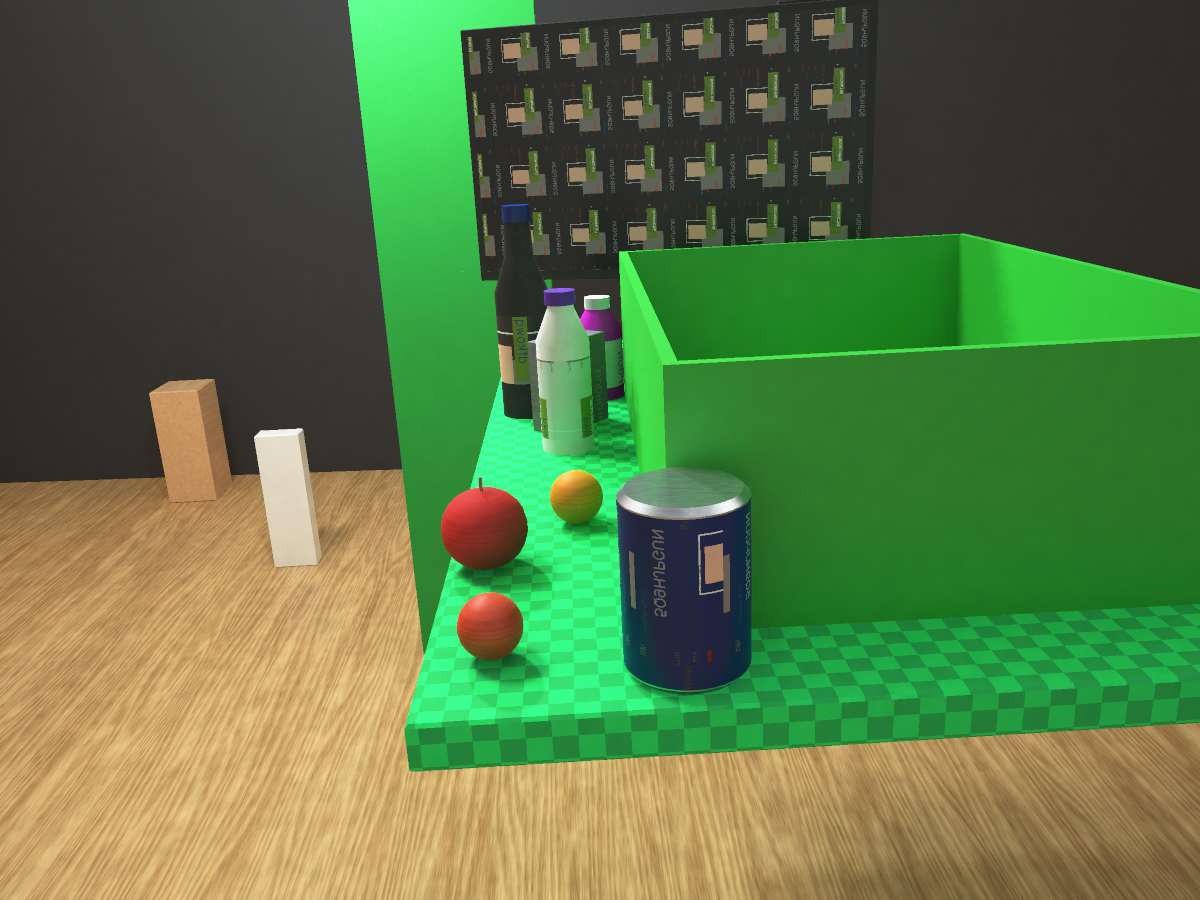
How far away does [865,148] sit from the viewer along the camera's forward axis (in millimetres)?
1160

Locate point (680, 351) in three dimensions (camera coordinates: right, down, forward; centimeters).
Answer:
(9.5, -11.6, 115.8)

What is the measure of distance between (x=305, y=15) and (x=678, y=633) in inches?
129.75

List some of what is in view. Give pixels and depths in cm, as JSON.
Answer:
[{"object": "ball", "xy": [576, 496], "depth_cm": 76.8}, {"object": "monitor", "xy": [673, 131], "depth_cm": 120.6}]

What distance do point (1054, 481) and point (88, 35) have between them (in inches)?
143.78

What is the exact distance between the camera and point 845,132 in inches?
45.68

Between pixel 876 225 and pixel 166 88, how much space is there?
2473mm

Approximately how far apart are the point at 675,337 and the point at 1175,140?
2937mm

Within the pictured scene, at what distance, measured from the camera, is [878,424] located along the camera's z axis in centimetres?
57.2

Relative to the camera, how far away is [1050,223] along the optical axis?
3.37m

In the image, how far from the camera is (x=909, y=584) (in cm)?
60.3

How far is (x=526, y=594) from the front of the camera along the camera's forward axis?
672 millimetres

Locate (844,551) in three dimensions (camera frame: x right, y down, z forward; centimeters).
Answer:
(14.8, 6.2, 59.6)

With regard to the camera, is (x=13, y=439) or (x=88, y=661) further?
(x=13, y=439)

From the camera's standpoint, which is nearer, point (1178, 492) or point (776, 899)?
point (1178, 492)

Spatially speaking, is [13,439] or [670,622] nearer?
[670,622]

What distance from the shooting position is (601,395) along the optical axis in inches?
42.14

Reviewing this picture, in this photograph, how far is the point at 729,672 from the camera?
0.54 metres
